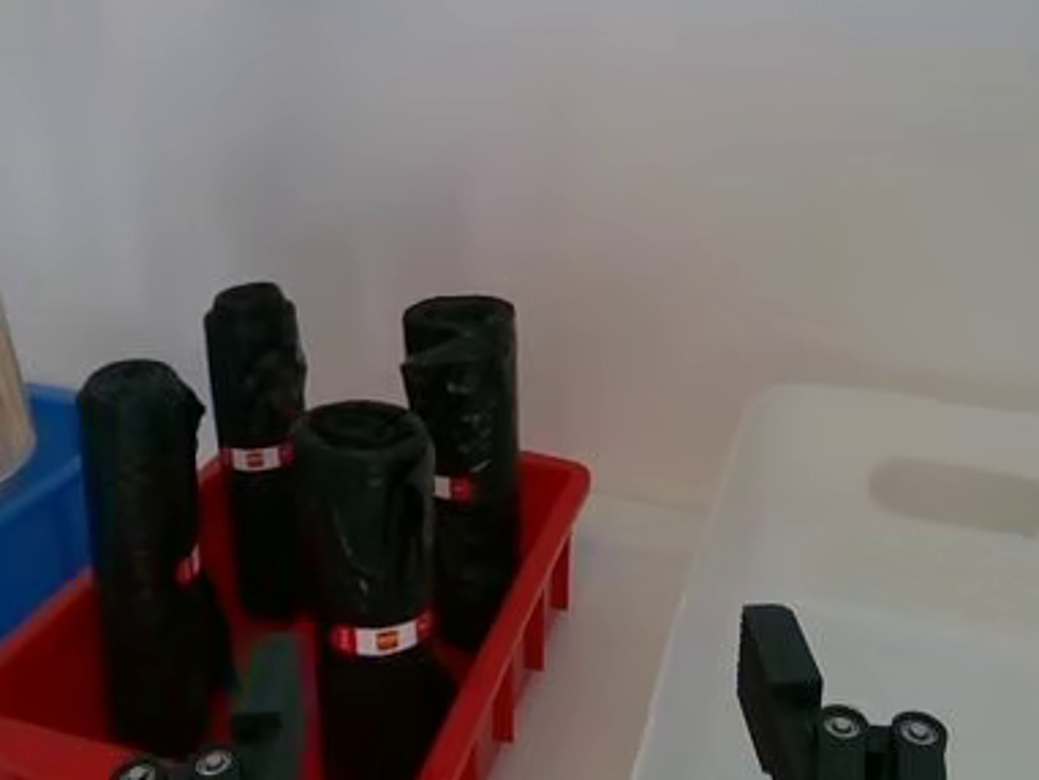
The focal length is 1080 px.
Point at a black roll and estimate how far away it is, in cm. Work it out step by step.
Position in the image: (164, 629)
Endpoints: (92, 564), (198, 553)
Apparent size = sqrt((198 - 92)^2 + (564 - 553)^2) = 107 px
Physical size: about 3.7 cm
Depth = focal length * physical size / apparent size = 1080 * 3.7 / 107 = 37.3 cm
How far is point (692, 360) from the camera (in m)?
0.576
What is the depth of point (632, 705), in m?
0.464
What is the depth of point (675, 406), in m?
0.590
